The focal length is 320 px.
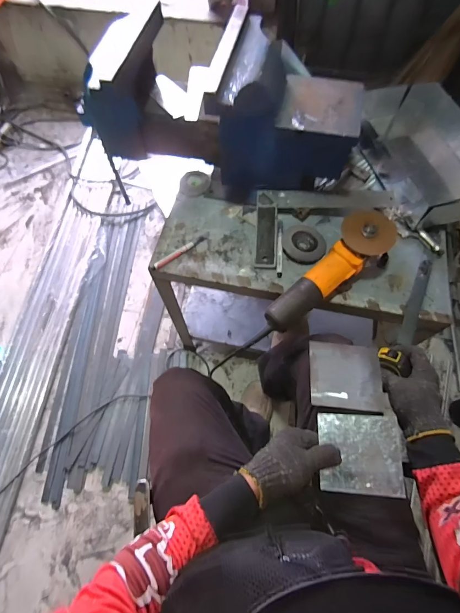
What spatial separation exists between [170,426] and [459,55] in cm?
163.8

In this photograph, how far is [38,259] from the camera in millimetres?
1297

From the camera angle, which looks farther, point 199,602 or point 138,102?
point 138,102

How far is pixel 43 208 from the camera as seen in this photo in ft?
4.64

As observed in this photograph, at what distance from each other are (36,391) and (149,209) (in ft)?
2.78

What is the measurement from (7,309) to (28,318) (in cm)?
9.5

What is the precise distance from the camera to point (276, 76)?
575 mm

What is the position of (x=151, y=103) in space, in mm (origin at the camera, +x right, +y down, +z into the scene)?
(-156, -405, 645)

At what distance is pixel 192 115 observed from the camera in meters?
0.62

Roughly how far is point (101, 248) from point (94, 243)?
1.55 inches

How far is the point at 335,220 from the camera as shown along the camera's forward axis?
0.71 metres

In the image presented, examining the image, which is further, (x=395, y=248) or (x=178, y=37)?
(x=178, y=37)

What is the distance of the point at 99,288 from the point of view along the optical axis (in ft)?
4.10

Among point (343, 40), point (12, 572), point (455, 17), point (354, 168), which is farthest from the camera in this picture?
point (343, 40)

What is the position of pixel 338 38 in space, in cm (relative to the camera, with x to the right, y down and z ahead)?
(45.9, -113.0, 136.0)

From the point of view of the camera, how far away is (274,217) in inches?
27.56

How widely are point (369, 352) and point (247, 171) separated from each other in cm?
45.2

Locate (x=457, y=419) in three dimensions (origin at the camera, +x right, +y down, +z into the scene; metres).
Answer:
(0.755, 0.374, 1.063)

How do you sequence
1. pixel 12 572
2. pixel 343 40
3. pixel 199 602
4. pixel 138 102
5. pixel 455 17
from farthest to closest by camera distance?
pixel 343 40, pixel 455 17, pixel 12 572, pixel 138 102, pixel 199 602

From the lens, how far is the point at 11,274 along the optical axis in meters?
1.28

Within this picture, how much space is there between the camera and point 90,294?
1.23 metres

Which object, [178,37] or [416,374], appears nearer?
[416,374]

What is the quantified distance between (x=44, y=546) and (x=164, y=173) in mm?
1470
